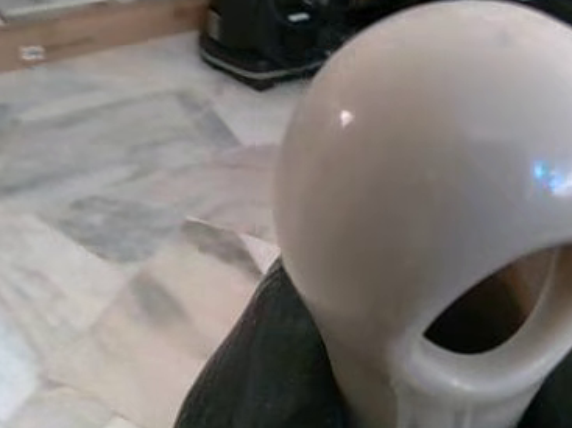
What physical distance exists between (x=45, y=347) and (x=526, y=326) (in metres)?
1.078

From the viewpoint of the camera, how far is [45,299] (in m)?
1.108

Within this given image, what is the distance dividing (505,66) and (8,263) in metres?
1.214

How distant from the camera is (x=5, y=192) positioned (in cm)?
129.5

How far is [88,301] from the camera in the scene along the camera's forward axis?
3.643ft

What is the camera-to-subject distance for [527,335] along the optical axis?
0.058 m

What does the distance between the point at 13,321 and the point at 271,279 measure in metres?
1.100

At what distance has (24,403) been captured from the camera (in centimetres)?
97.0

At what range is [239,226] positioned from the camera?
1.265m

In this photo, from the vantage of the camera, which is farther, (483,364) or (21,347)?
(21,347)

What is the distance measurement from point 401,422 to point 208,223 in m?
1.216

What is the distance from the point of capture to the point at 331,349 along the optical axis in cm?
6.0

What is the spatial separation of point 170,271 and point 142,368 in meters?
0.203

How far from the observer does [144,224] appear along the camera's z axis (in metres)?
1.251

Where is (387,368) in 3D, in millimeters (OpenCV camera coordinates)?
(9, 14, 56)

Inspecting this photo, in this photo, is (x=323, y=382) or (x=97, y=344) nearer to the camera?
(x=323, y=382)

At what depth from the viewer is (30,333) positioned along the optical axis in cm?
105.7

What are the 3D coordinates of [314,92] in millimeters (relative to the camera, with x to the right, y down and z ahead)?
(3, -13, 67)

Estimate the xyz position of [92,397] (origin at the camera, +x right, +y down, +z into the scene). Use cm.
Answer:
(-28.7, 27.6, 98.1)

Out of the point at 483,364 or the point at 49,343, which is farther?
the point at 49,343

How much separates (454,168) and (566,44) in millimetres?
19
